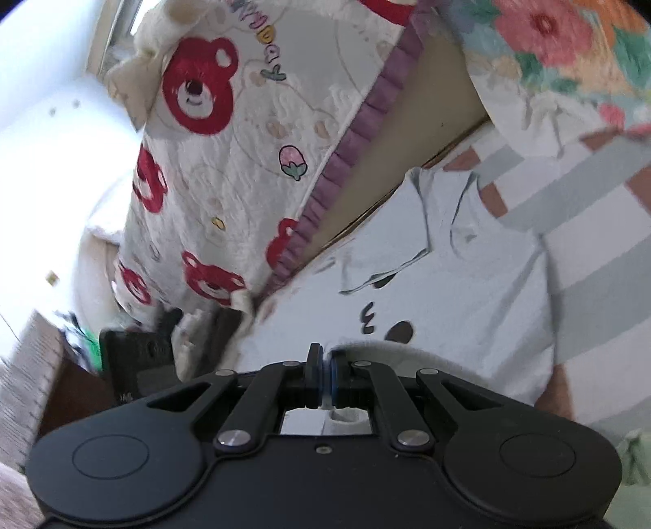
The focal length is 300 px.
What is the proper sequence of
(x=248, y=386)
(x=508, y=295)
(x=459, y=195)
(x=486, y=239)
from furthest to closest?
(x=459, y=195)
(x=486, y=239)
(x=508, y=295)
(x=248, y=386)

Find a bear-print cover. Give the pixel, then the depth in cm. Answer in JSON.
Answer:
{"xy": [244, 163], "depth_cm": 60.6}

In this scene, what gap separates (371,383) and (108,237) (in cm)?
199.5

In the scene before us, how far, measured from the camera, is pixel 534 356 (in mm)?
187

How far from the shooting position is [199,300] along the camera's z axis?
1.047m

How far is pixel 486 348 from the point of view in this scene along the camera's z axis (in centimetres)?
22.7

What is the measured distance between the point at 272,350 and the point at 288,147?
421 mm

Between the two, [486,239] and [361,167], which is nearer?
[486,239]

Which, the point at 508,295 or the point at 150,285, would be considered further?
the point at 150,285

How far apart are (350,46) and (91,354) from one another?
1.552m

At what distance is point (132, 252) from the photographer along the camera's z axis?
100.0 cm

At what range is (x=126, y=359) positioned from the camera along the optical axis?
161 mm

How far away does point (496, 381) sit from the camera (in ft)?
0.652

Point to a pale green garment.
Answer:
(635, 456)

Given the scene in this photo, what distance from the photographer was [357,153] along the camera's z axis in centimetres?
51.9

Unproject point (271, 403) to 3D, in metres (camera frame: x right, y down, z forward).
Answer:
(-0.012, 0.030, 0.070)

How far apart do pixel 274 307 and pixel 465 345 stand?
1.937ft

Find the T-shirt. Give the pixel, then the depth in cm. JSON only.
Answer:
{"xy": [488, 293], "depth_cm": 25.9}

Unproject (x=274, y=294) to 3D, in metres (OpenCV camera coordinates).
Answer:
(-0.132, 0.037, 0.849)

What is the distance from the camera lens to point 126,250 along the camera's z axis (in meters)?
1.019
